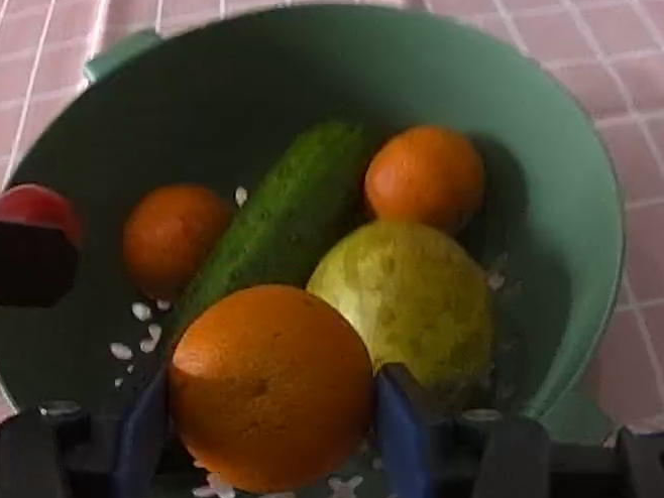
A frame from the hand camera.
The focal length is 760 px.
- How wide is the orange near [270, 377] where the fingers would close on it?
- ~3.8 centimeters
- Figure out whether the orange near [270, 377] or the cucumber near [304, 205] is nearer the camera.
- The orange
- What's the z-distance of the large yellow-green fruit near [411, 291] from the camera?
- ~21.7 centimeters
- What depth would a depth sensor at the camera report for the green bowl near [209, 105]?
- ~29.7 centimeters
